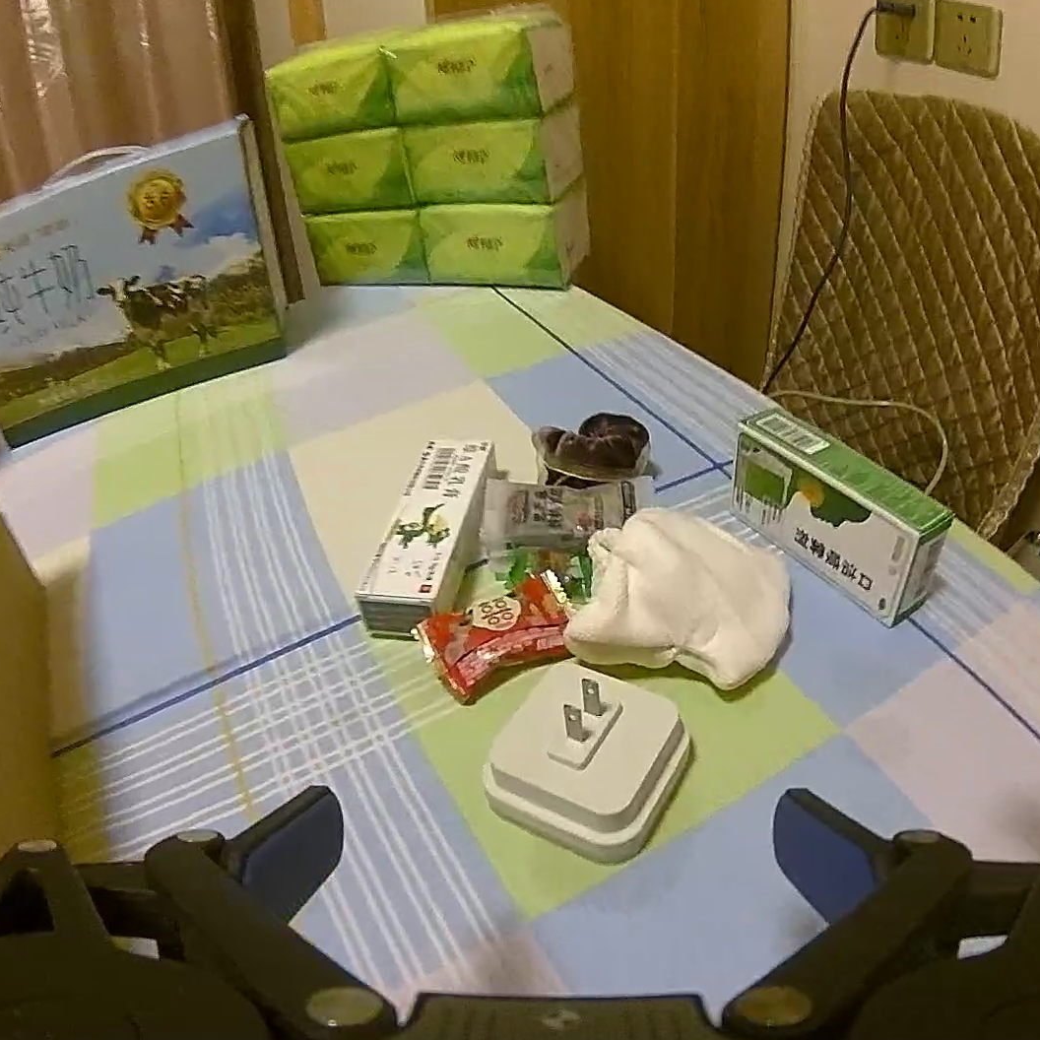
- Checking: how far is the cardboard box at x=856, y=523 from my camera right now?
- 31.6cm
- Determine whether the white plug adapter is narrower than 12cm. True or false?
- True
